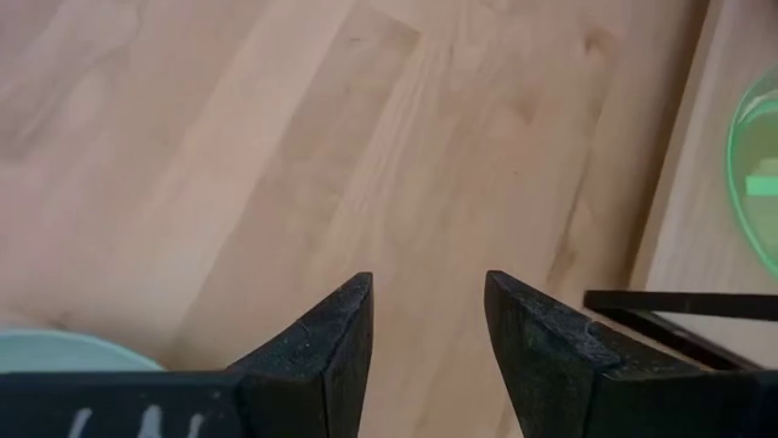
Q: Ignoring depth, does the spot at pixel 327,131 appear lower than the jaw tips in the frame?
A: No.
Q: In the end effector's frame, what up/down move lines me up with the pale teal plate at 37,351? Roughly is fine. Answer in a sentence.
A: The gripper's vertical error to the pale teal plate at 37,351, expressed in its own frame, is 6cm down.
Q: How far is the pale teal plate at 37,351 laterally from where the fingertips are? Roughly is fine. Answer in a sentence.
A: The lateral offset of the pale teal plate at 37,351 from the gripper fingertips is 17cm left.
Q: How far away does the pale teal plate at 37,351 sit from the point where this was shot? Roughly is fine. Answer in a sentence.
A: The pale teal plate at 37,351 is at a depth of 18cm.
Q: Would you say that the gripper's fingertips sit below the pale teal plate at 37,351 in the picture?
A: No.
